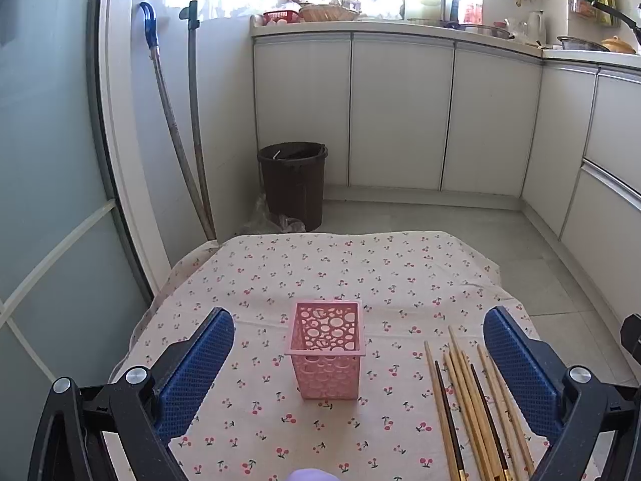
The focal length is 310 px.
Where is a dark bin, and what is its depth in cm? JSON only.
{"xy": [291, 168], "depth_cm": 100.6}
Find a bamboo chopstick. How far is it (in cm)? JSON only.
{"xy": [450, 444], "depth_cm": 26.5}
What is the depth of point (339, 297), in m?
0.47
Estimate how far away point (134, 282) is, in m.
0.41
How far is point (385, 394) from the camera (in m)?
0.33
